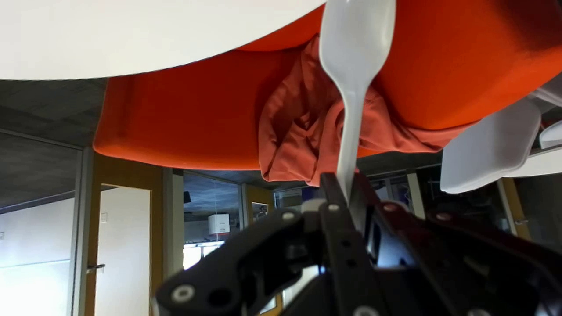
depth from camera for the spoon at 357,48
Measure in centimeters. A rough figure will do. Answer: Approximately 17 cm.
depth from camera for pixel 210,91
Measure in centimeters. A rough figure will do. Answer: Approximately 90 cm.
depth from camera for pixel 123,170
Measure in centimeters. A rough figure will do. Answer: Approximately 326 cm.
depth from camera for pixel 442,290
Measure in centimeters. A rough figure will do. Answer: Approximately 8 cm.
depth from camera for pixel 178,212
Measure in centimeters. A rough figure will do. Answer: Approximately 377 cm.
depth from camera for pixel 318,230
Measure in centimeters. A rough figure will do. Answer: Approximately 12 cm.
